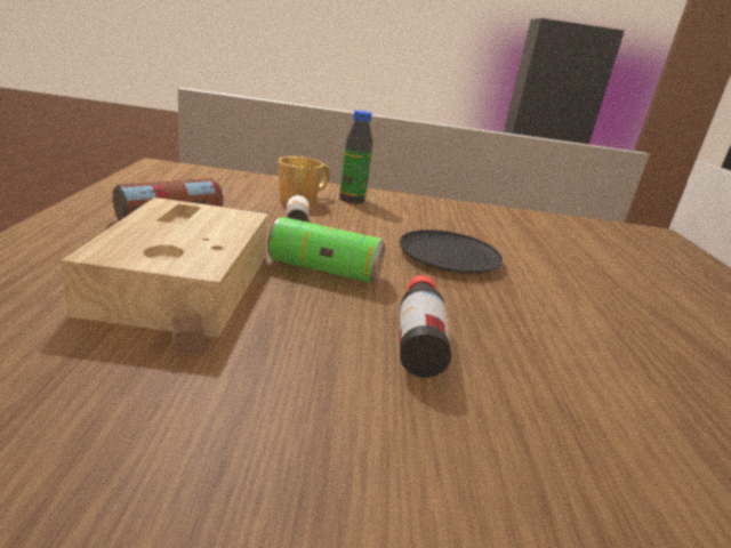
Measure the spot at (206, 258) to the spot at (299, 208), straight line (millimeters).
about 259 mm
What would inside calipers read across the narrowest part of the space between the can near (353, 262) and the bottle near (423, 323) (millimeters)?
about 44 mm
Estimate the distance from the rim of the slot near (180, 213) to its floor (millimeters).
about 13 mm
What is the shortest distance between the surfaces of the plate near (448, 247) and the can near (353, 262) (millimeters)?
about 59 mm
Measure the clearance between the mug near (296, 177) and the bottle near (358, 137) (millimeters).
about 19 mm
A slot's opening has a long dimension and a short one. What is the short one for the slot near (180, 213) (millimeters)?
about 29 mm
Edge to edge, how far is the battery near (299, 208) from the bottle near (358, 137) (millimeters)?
about 114 mm
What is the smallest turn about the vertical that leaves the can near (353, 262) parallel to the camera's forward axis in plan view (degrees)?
about 79°
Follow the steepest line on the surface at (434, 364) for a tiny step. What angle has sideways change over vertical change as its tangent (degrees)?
about 0°
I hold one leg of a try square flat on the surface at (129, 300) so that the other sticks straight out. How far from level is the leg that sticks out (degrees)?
about 0°
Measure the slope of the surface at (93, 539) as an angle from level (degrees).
about 0°
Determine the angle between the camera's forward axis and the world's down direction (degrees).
about 65°
